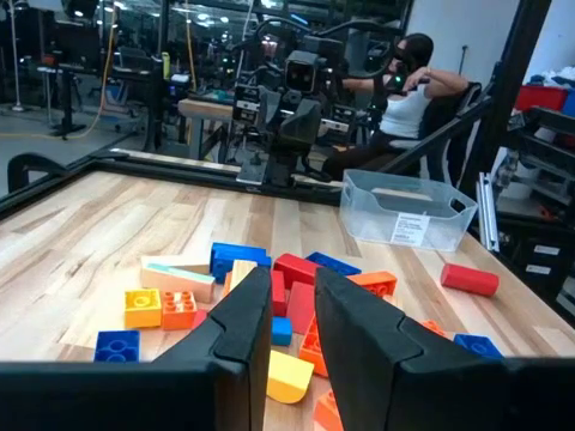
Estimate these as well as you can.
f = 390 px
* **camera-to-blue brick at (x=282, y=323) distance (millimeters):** 319
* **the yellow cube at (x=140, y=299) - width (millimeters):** 28
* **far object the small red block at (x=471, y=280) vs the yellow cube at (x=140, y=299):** small red block
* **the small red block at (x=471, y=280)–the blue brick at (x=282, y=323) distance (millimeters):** 231
